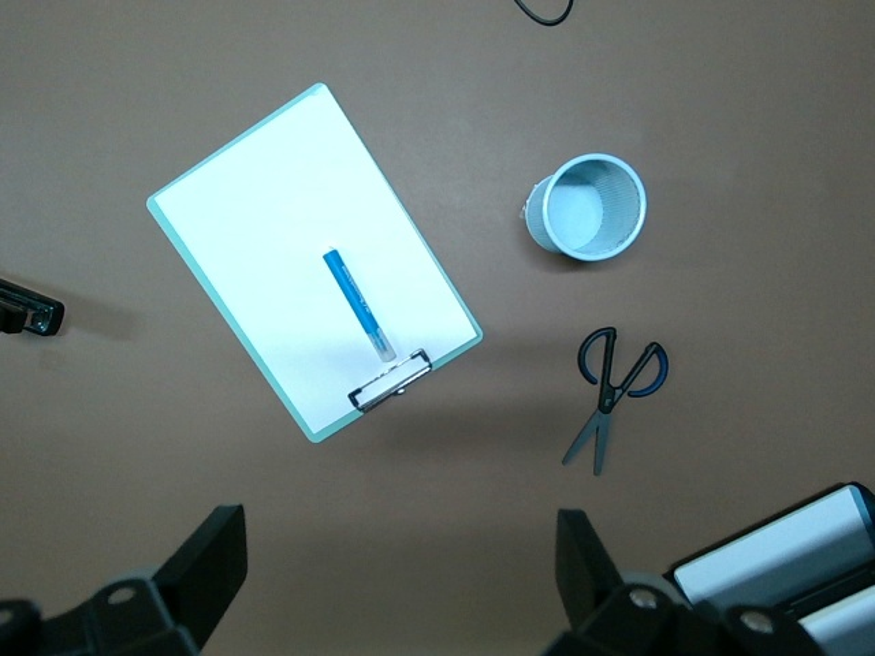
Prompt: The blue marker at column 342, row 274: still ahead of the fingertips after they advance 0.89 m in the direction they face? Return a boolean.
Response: false

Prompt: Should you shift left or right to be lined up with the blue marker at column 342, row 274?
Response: left

